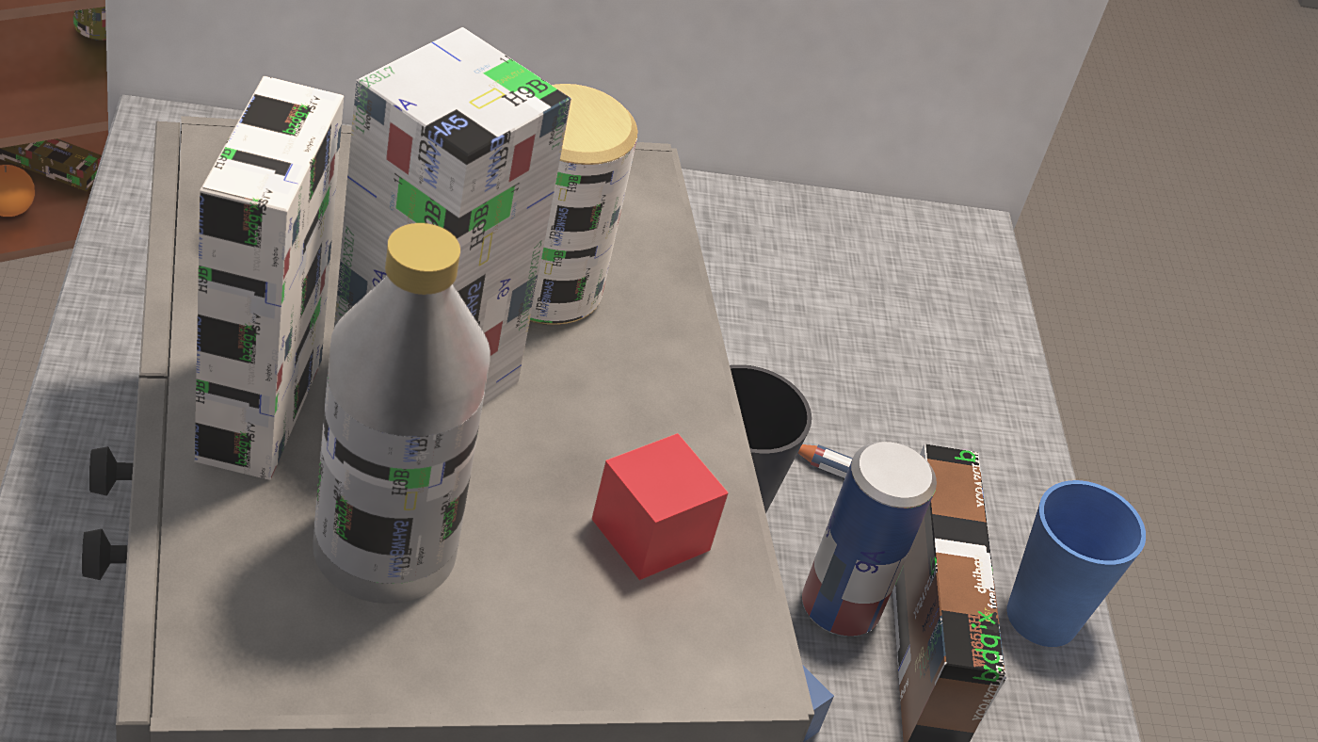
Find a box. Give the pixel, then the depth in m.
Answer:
(948, 609), 1.110 m

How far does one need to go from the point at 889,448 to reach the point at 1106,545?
181 millimetres

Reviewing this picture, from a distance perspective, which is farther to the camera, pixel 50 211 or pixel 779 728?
pixel 50 211

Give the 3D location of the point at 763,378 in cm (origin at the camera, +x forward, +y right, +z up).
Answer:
(120.2, 6.8, -0.5)

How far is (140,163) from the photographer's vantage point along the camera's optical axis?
1.397 m

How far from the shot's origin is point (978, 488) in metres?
1.188

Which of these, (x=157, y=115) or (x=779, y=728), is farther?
(x=157, y=115)

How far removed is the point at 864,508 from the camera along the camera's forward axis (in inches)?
43.90

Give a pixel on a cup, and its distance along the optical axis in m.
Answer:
(1065, 575), 1.165 m

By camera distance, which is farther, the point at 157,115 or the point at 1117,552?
the point at 157,115

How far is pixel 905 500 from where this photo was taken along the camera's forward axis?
1106 mm

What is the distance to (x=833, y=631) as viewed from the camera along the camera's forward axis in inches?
46.82

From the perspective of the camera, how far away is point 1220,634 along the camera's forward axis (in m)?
2.414

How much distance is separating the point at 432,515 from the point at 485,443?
0.407 ft

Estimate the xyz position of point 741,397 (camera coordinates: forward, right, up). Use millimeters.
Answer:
(1213, 54, -17)

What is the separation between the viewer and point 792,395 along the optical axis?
1.195 m

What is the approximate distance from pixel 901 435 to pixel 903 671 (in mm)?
221

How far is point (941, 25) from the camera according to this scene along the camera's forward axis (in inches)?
56.23

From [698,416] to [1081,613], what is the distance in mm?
336
